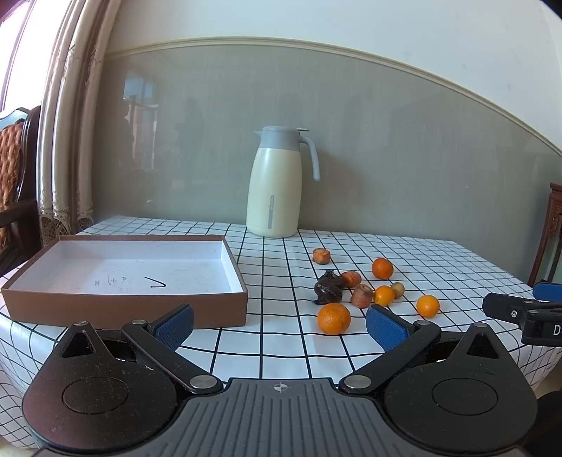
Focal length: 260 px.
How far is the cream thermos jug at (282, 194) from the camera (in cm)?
63.5
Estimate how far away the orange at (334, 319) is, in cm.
30.7
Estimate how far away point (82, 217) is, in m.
0.646
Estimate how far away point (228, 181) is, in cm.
73.2
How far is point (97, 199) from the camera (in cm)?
71.2
